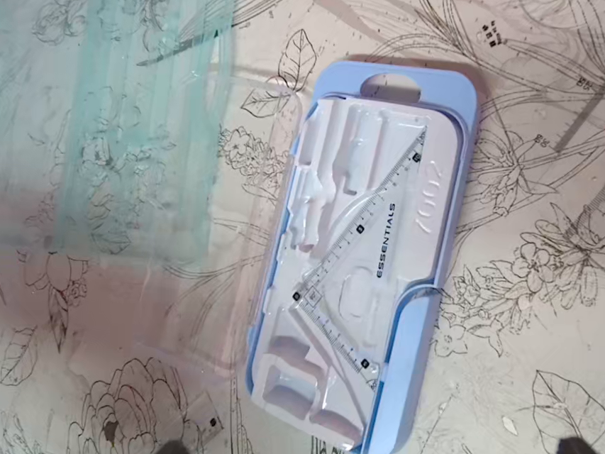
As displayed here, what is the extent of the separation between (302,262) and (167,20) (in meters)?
0.229

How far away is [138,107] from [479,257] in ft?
0.949

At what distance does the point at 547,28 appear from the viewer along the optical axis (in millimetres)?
235

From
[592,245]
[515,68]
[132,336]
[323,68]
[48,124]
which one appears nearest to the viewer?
[592,245]

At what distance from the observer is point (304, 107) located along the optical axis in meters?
0.315

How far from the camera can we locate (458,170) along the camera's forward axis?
23.9 centimetres

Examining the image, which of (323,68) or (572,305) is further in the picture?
(323,68)

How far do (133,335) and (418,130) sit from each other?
25.4 centimetres

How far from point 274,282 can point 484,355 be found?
0.127 meters

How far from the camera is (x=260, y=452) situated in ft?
1.012

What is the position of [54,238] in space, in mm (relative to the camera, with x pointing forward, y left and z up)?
(437, 204, -7)

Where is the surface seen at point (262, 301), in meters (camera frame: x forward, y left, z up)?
(0.301, 0.023, -0.041)

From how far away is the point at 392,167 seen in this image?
25.8 centimetres

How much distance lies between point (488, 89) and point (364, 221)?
97mm

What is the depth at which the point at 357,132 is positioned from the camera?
0.269 m

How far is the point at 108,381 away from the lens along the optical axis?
38.5 centimetres

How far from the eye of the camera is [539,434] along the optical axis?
22.2 cm

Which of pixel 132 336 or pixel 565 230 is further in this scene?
pixel 132 336

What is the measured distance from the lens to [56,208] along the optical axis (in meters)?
0.440

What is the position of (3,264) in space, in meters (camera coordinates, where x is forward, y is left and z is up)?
(0.471, 0.261, -0.029)

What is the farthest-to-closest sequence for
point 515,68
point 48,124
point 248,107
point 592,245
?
1. point 48,124
2. point 248,107
3. point 515,68
4. point 592,245

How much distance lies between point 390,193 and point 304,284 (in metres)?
0.073

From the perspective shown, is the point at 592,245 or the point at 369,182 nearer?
the point at 592,245
